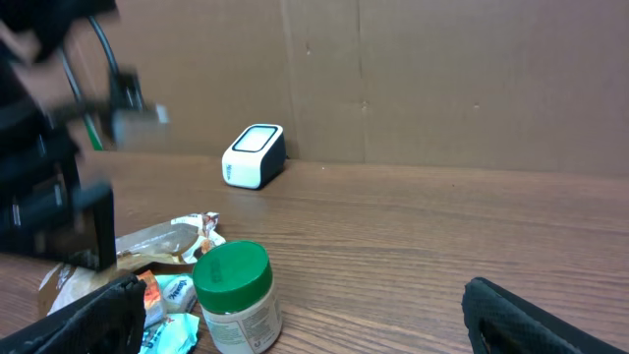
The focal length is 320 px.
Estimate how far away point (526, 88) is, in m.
0.497
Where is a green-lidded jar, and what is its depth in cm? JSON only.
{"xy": [232, 273], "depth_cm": 26.4}
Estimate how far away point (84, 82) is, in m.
0.931
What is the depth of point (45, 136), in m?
0.203
